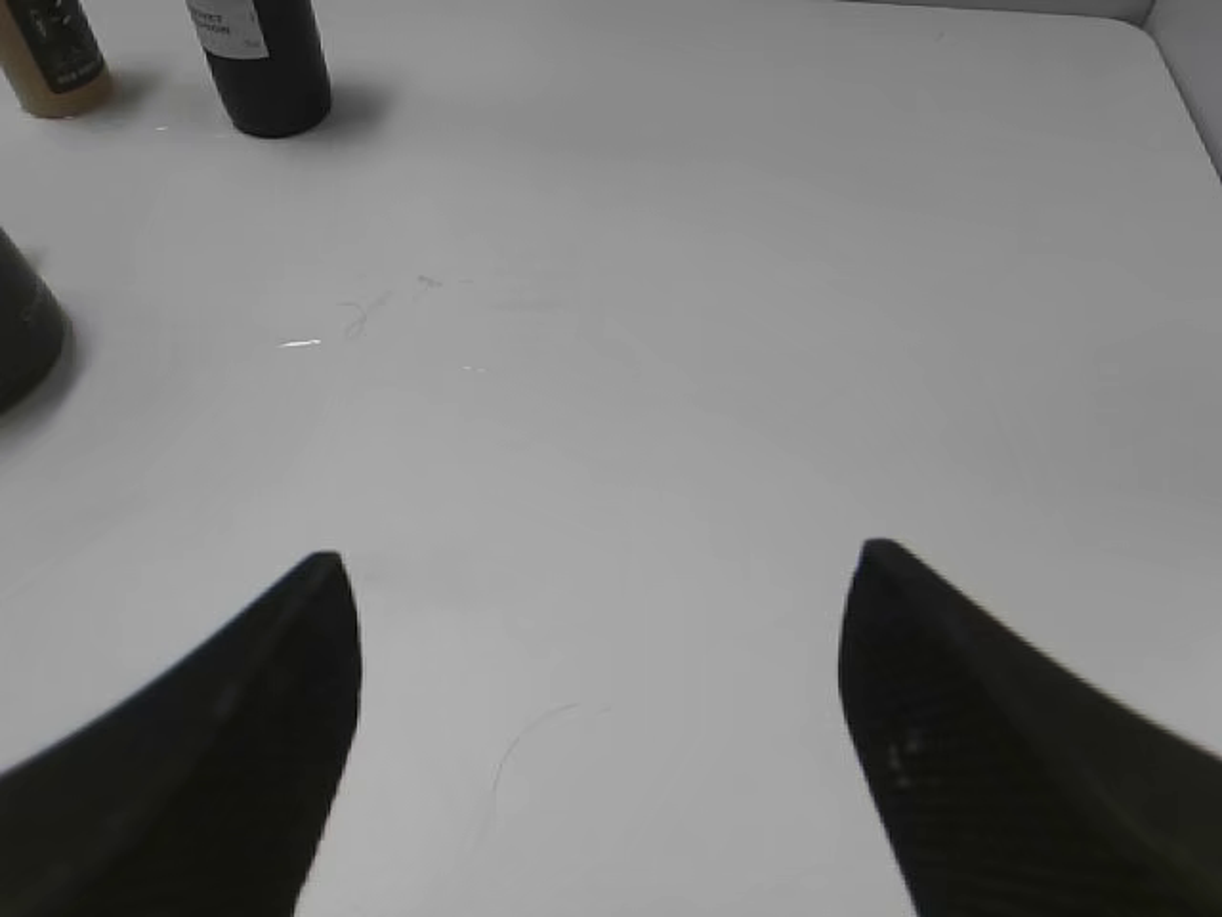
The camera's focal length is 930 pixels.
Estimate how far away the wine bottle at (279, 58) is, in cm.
47.8
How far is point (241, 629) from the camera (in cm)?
9.6
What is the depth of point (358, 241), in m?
0.47
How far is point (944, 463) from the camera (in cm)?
38.7
